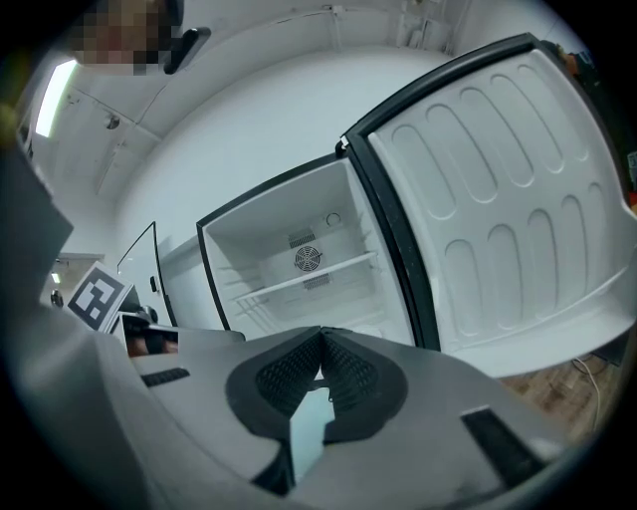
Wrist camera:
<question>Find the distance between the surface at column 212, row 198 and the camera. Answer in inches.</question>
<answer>34.7</answer>
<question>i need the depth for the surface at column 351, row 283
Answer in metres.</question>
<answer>0.469</answer>
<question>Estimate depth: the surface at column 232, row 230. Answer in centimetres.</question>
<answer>37.3</answer>
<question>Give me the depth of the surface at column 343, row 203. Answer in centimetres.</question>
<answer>44.8</answer>
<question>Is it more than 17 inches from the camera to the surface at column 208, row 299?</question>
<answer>yep</answer>
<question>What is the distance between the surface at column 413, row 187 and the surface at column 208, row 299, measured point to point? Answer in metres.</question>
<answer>1.401</answer>
